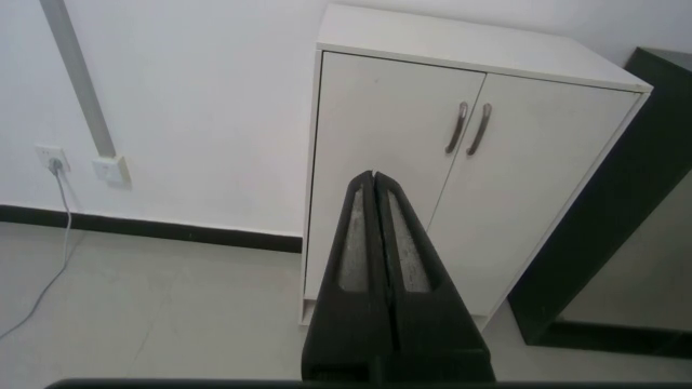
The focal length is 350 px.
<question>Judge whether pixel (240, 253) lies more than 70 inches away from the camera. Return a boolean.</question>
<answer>false</answer>
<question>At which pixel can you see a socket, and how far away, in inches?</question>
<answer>(51, 162), 35 inches</answer>
